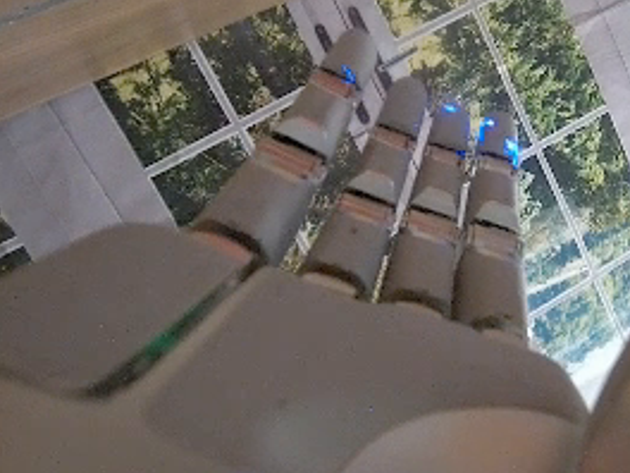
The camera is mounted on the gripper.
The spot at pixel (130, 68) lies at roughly 71.2 cm from the camera.
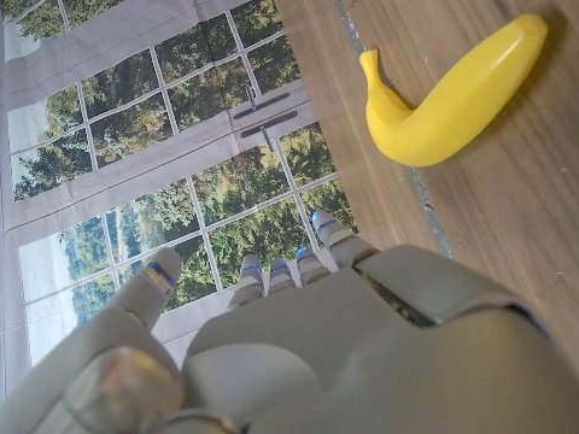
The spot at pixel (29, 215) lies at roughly 54.4 cm from the camera.
